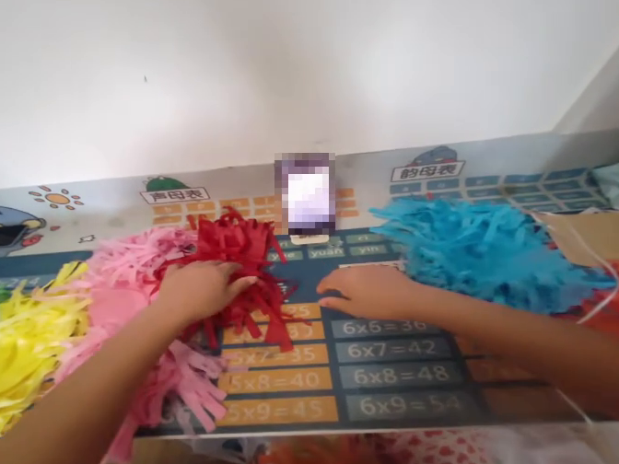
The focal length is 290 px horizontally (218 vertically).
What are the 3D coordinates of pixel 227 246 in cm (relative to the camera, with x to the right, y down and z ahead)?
(-13.8, 3.2, 47.7)

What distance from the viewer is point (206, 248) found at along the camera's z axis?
1.567 feet

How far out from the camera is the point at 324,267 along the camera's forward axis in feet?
1.54

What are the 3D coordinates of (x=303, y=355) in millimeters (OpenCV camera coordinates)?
(-8, 210, 353)

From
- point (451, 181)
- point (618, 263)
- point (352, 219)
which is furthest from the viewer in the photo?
point (451, 181)

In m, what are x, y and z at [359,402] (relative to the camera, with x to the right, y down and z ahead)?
(0.057, 0.255, 0.309)

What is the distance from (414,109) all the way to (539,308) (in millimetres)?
404

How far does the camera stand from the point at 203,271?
1.099ft

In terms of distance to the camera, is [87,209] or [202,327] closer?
[202,327]

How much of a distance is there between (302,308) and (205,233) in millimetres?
238

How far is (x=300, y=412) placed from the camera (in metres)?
0.30

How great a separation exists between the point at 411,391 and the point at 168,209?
58.8 cm

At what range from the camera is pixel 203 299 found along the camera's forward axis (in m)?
0.30

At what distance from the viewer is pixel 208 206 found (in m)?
0.61

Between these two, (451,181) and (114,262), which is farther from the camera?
(451,181)

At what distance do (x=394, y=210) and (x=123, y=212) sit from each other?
0.56m

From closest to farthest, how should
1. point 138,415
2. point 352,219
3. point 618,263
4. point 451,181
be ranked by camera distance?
1. point 138,415
2. point 618,263
3. point 352,219
4. point 451,181

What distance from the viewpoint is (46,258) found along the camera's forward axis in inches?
20.26

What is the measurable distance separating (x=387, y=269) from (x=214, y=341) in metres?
0.26

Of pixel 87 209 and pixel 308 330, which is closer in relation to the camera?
pixel 308 330

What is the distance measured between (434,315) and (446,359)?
126mm

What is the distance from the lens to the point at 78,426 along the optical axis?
0.20 m

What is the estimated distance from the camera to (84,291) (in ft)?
1.30
